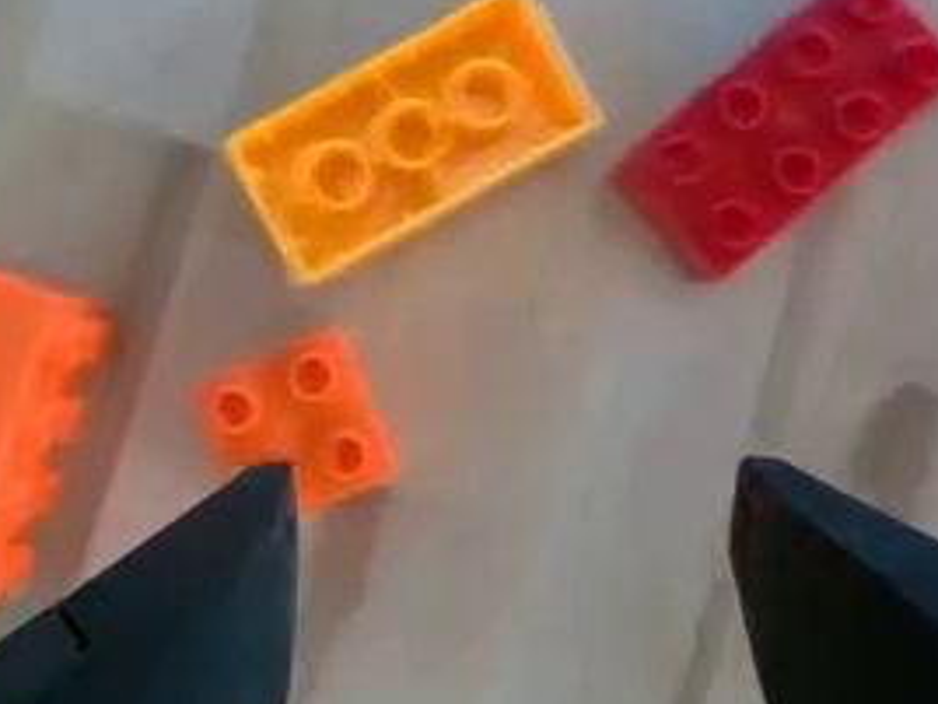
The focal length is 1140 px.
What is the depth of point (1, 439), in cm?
20.4
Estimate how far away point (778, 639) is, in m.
0.095
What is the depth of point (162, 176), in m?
0.237
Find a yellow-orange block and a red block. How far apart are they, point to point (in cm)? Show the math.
Yellow-orange block: at (463, 103), depth ≈ 21.8 cm
Red block: at (855, 64), depth ≈ 21.7 cm
Gap in the image plane ≈ 7.5 cm
Depth gap = 21.8 - 21.7 = 0.1 cm
Straight-line distance = √(gap in the image plane² + depth gap²) = √(7.5² + 0.1²) = 7.5 cm
